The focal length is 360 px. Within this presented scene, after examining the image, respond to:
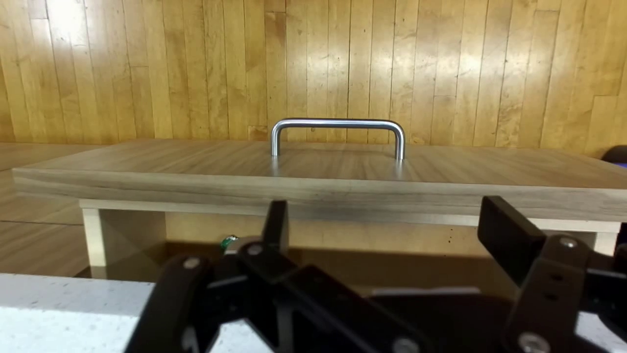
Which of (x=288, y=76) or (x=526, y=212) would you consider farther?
(x=288, y=76)

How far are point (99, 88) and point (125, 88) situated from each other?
84 millimetres

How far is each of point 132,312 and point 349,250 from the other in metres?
0.196

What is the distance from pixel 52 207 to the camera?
0.452m

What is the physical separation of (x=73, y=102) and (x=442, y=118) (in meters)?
1.067

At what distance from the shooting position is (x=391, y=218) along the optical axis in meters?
0.222

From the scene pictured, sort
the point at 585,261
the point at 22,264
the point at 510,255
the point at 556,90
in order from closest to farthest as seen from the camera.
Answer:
the point at 585,261 < the point at 510,255 < the point at 22,264 < the point at 556,90

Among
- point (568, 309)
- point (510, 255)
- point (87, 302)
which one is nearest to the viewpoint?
point (568, 309)

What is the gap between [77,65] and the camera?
104.9 cm

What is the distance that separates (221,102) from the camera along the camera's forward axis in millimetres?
1006

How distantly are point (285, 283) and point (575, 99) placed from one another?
1.086 meters

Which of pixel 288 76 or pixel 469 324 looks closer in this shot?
pixel 469 324

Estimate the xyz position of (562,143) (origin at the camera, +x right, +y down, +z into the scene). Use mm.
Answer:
(651, -86, 949)

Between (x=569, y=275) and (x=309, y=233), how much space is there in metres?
0.260

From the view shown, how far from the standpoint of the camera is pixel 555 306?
8.4 centimetres

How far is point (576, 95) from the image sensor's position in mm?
916

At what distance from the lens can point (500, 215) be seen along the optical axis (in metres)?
0.143

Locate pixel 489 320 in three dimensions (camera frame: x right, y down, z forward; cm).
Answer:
(4.2, 3.5, 8.7)

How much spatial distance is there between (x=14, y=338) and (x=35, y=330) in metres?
0.015

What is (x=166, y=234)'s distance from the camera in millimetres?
355

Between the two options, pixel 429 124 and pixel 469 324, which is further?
pixel 429 124

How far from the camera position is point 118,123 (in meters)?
1.057

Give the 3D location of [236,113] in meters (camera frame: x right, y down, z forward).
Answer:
(-0.221, -0.177, 1.006)
